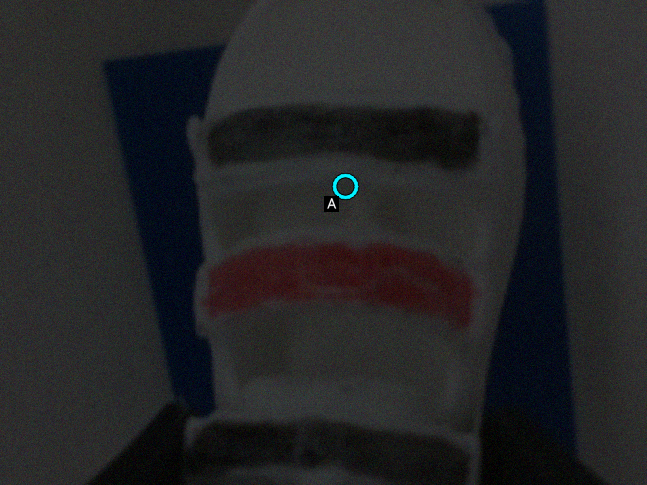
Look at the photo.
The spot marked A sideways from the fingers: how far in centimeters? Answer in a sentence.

Seen from the wrist camera, the spot marked A is offset from the fingertips by 0.1 centimetres right.

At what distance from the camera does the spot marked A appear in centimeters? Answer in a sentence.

From the look of it, the spot marked A is 10.0 centimetres from the camera.

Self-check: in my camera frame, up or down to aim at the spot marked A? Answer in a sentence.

For pointing at the spot marked A, the required shift in the wrist image is up.

